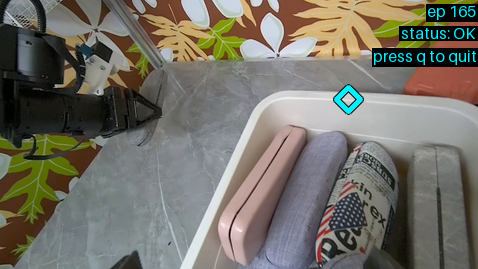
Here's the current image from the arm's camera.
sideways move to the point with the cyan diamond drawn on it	right by 109 mm
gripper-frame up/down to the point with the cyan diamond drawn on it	up by 5 mm
